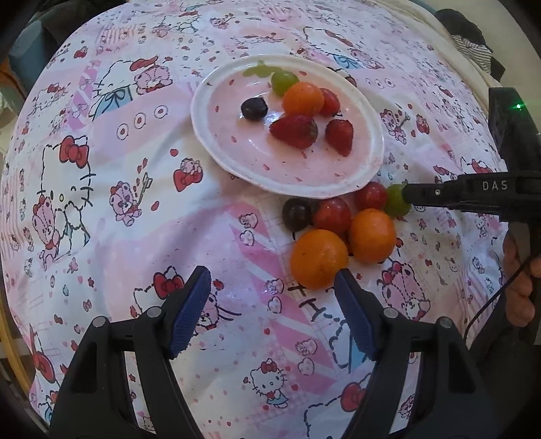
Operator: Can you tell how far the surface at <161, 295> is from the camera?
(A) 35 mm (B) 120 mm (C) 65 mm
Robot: (B) 120 mm
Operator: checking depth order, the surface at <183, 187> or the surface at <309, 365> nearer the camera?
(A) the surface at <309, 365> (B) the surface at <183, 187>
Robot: (A) the surface at <309, 365>
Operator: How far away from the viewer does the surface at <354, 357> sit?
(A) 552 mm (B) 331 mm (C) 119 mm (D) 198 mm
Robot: (C) 119 mm
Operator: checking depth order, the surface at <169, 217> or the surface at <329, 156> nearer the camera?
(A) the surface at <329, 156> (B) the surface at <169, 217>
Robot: (B) the surface at <169, 217>
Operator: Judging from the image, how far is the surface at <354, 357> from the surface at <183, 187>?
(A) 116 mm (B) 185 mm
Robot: (B) 185 mm
